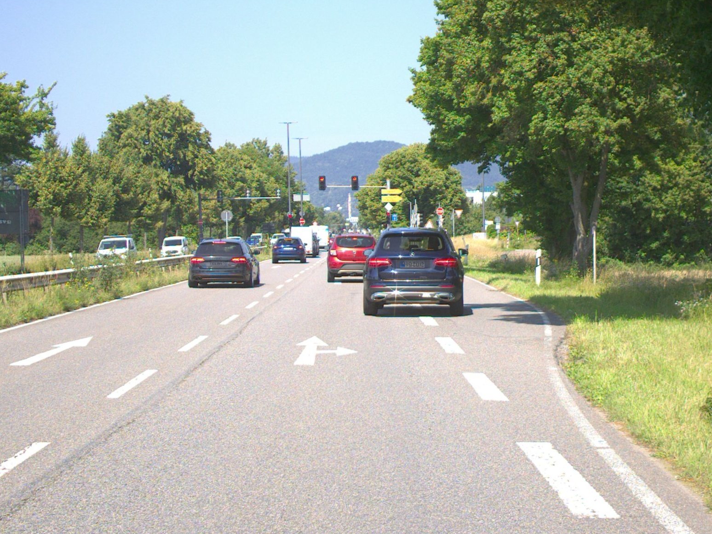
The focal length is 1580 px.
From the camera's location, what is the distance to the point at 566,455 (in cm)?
1096

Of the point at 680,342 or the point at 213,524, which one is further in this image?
the point at 680,342

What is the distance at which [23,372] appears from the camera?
17611 millimetres

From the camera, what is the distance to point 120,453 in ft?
35.9

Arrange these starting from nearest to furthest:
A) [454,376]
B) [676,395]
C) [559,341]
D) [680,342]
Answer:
[676,395] → [454,376] → [680,342] → [559,341]

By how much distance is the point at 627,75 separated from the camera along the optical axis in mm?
45809

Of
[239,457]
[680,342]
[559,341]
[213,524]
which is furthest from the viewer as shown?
[559,341]

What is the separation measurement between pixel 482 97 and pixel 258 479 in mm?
44933

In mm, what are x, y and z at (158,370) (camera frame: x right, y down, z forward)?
(-2239, 1157, 17874)

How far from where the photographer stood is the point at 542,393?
15337 millimetres

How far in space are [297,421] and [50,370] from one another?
5865 mm

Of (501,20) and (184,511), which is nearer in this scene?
(184,511)

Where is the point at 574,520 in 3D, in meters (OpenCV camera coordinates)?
(1.17, 1.36, 8.47)

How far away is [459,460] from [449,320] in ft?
56.4

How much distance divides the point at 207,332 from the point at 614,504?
15784mm

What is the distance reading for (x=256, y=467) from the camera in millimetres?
10308

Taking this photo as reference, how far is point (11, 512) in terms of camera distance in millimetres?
8701

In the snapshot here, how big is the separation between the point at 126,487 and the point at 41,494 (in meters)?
0.58

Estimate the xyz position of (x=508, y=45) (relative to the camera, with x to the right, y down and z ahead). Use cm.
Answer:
(423, -610, 4358)

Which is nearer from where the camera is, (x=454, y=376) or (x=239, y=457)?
(x=239, y=457)

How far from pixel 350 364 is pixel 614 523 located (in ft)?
33.9

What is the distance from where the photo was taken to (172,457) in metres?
10.7

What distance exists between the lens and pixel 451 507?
8.92 metres
